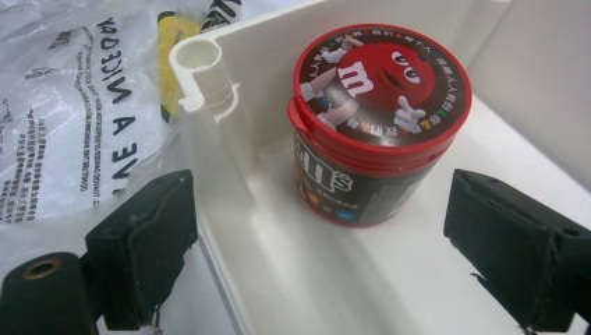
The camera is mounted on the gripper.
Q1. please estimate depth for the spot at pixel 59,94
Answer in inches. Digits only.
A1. 7.7

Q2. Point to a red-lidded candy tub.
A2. 374,126

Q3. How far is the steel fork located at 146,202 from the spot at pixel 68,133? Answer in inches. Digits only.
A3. no steel fork in this image

